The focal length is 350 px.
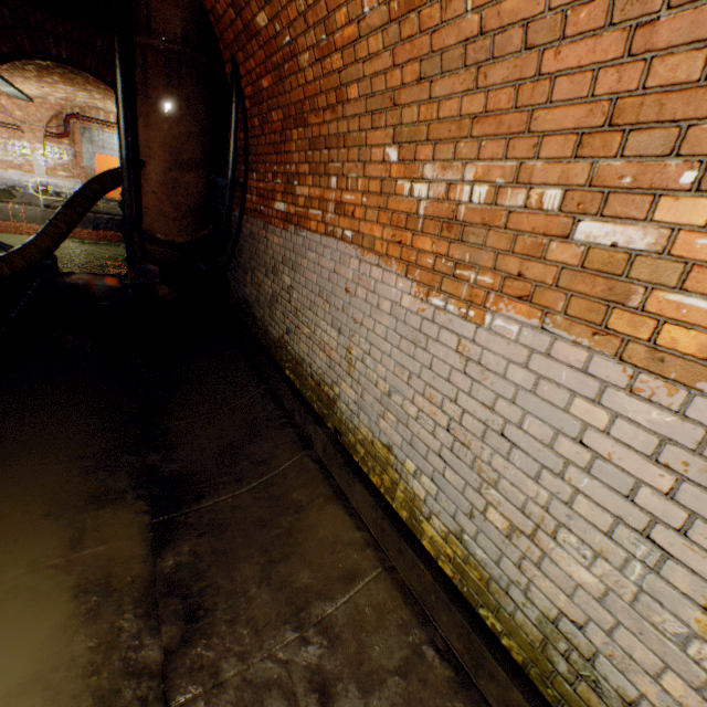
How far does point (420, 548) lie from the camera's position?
88.9 inches

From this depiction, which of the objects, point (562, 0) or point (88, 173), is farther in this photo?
point (88, 173)

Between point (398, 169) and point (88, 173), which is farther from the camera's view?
point (88, 173)

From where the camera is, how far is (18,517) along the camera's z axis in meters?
2.75

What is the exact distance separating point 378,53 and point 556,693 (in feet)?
11.1

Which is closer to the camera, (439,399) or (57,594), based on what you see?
(439,399)

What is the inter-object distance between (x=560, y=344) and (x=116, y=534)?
333 cm

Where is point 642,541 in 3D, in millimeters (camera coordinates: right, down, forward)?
(1035, 675, 1267)

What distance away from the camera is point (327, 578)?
7.86ft

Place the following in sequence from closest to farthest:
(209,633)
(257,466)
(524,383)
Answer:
(524,383) → (209,633) → (257,466)

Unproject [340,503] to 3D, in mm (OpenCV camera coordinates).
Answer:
(-101, 1185, 2799)

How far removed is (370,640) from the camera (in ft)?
6.78

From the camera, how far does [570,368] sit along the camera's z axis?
1426 millimetres

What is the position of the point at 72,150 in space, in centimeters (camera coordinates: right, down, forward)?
(-1397, -1007, 1756)

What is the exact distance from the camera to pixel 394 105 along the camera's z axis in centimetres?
206

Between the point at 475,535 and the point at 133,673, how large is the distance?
210 cm

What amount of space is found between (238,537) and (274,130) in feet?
12.6

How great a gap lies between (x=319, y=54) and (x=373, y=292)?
5.68ft

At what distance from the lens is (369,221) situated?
8.20 feet

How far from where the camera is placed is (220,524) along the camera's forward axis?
9.22 ft

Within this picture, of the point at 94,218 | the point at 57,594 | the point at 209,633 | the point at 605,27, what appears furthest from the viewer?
the point at 94,218

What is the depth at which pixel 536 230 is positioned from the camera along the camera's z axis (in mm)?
1482

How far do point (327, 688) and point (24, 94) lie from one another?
2125 centimetres
